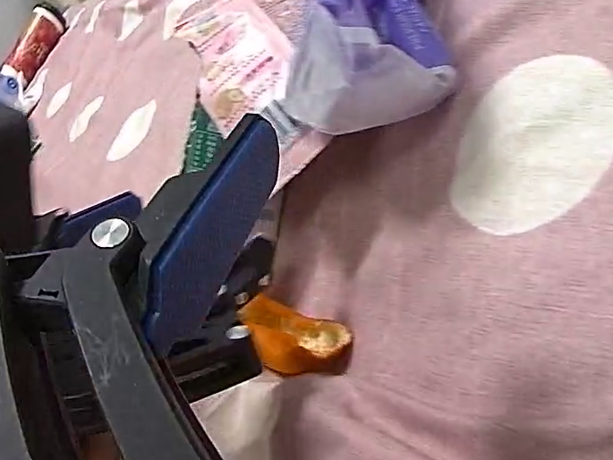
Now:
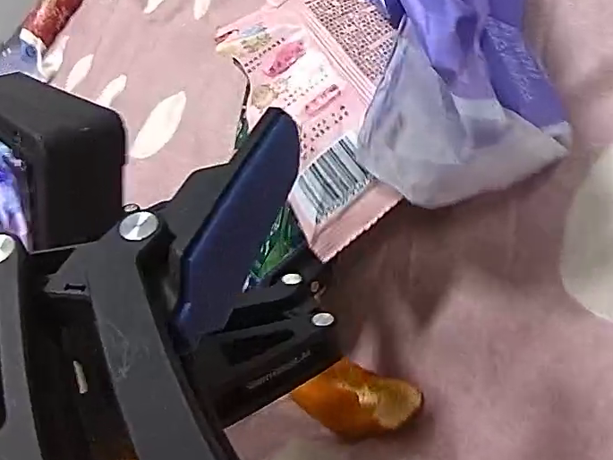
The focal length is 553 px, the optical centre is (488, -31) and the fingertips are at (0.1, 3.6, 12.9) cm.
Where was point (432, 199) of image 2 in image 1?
[335, 125]
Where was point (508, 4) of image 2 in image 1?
out of view
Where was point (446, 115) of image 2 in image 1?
[338, 49]
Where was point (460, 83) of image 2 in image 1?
[341, 14]
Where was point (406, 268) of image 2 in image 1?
[339, 221]
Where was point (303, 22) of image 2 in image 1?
[247, 10]
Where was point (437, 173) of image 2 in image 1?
[334, 98]
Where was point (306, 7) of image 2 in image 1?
out of view
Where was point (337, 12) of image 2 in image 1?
[275, 1]
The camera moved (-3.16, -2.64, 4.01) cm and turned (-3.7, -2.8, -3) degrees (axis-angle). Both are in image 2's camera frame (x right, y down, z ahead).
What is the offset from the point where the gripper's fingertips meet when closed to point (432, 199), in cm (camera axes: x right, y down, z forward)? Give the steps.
In image 1: (335, 125)
Lens distortion: noticeable, but triangulation still works here
Corrected for the turn = (335, 125) rotated by (3.7, 2.8, 3) degrees = (359, 78)
Parallax in y = 78 - 199 = -121 px
Pixels from centre = 78 - (-31) = 109 px
Depth = (focal length * move down - pixels from centre * move ahead) / parallax = (553 * (-2.64) - 109 * 4.01) / (-121) = (-1459.92 - 437.09) / (-121) = -1897.01 / (-121) = 15.7 cm
Right of the camera: about -1.7 cm
Down from the camera: about 7.0 cm
From the fingertips = (right, down, depth) - fingertips = (-1.7, 7.0, 15.7) - (0.1, 3.6, 12.9) = (-1.8, 3.4, 2.8) cm
Between the fingers? no
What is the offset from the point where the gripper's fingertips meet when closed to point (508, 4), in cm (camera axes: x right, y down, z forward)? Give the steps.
In image 1: out of view, so can't triangulate
Estimated depth: about 22.1 cm
Right of the camera = (x - centre x) * depth / focal length = (508 - 488) * 22.1 / 553 = 0.8 cm
Down from the camera = (y - centre y) * depth / focal length = (4 - (-31)) * 22.1 / 553 = 1.4 cm
From the fingertips = (right, down, depth) - fingertips = (0.8, 1.4, 22.1) - (0.1, 3.6, 12.9) = (0.7, -2.2, 9.2) cm
Between the fingers? no
